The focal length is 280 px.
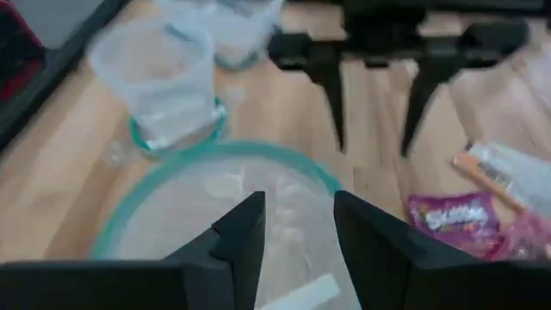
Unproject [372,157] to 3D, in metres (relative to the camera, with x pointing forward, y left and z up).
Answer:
(0.292, -0.100, -0.001)

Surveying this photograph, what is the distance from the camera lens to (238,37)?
0.392 m

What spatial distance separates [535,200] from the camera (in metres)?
0.263

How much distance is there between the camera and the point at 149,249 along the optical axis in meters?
0.228

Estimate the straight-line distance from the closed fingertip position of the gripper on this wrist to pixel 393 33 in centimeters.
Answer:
15.2

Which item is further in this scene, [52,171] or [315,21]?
[315,21]

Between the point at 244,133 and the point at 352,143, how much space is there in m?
0.117

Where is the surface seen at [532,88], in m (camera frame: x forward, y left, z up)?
(0.365, -0.338, 0.090)

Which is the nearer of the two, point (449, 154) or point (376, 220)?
point (376, 220)

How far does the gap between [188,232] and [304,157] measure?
13.2cm

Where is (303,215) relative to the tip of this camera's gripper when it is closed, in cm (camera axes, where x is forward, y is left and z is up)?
(14.1, -1.3, -3.4)

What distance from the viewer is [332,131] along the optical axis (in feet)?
1.023

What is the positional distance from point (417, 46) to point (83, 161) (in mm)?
311

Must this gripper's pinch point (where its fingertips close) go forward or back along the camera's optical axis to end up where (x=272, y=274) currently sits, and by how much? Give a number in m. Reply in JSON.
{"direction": "forward", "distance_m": 0.112}

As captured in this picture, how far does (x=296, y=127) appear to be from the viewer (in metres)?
0.312

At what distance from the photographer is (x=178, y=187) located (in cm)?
26.1

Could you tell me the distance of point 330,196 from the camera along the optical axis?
263mm

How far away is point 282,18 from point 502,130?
34.2 centimetres

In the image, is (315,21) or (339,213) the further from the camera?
(315,21)

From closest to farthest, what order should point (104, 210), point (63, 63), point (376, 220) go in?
point (376, 220) → point (104, 210) → point (63, 63)

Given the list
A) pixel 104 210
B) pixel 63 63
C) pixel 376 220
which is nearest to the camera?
pixel 376 220

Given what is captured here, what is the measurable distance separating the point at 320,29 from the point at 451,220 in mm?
325

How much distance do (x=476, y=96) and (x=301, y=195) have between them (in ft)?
0.921

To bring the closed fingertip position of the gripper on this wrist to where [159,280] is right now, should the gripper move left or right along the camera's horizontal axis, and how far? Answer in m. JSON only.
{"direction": "left", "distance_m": 0.025}

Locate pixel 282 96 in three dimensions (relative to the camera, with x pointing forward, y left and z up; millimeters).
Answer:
(342, -6, 74)

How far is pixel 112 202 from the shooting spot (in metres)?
0.248

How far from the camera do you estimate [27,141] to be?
0.278m
